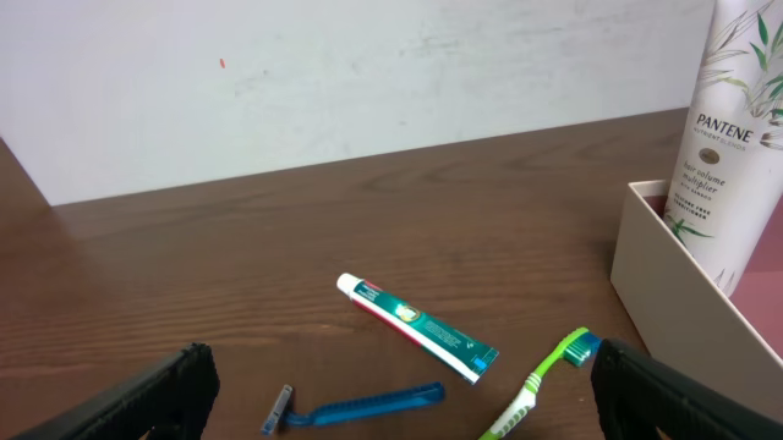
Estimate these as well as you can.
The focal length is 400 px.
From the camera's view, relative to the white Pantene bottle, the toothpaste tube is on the left.
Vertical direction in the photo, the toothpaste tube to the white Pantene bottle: up.
